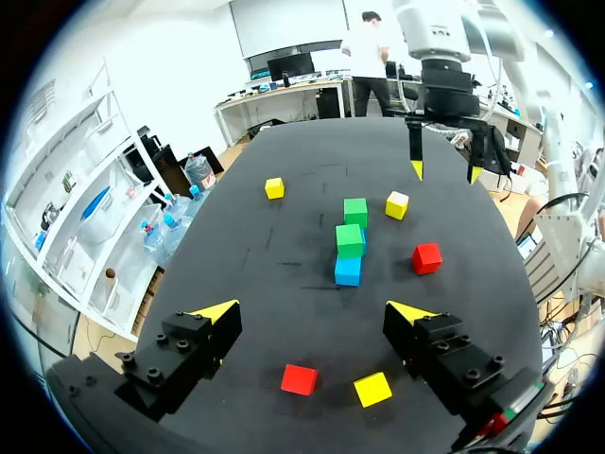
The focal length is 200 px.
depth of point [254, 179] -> It's roughly 18.4 inches from the lens.
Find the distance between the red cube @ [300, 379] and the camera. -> The red cube @ [300, 379] sits about 6.2 inches away.
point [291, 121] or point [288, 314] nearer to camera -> That's point [288, 314].
